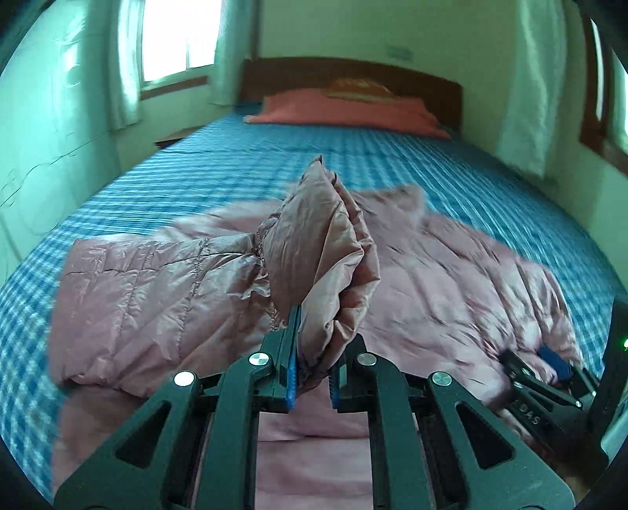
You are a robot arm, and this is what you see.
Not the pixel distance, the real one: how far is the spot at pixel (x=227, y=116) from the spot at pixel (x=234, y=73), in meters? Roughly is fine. 0.40 m
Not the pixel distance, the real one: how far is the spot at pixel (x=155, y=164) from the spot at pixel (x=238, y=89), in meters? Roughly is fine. 1.08 m
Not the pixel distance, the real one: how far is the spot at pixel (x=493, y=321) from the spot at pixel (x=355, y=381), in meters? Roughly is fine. 0.17 m
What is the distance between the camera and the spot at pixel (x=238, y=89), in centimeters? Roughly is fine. 121 cm
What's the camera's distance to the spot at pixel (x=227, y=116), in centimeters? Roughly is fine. 106 cm
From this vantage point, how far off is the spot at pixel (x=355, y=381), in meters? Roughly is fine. 0.07 m
